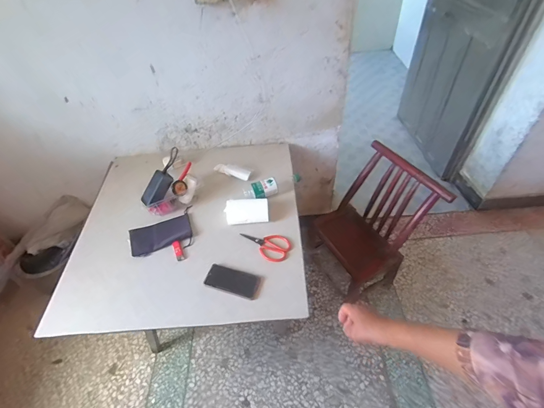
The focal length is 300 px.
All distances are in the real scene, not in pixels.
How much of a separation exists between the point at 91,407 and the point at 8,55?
1330 mm

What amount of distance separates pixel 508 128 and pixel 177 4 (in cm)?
148.9

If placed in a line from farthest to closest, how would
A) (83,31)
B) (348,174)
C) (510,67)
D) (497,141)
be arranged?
1. (348,174)
2. (497,141)
3. (510,67)
4. (83,31)

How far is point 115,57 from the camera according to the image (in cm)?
105.5

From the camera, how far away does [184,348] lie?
1330 millimetres

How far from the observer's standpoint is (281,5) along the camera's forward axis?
0.953 metres

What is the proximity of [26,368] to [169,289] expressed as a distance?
0.952 m

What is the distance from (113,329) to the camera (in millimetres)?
845

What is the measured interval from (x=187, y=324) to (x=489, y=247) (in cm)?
151.7

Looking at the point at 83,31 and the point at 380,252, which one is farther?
the point at 380,252

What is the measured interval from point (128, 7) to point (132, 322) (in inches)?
37.91

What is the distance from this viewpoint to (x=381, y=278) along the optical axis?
56.87 inches

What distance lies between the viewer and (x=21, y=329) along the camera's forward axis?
4.664 feet

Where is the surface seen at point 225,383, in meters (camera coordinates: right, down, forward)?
(-0.188, 0.734, 1.239)

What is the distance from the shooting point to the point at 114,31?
1.003m

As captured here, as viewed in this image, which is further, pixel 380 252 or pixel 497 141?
pixel 497 141

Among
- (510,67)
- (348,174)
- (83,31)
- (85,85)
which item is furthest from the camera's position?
(348,174)

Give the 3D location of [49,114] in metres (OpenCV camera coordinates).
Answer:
(-0.876, -0.352, 1.195)

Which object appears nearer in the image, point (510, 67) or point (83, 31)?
point (83, 31)

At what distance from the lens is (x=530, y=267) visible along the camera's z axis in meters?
1.456

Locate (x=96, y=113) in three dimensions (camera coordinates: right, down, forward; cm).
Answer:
(-69.0, -35.7, 119.1)

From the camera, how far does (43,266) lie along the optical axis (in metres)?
1.491

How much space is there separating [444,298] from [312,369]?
688 mm
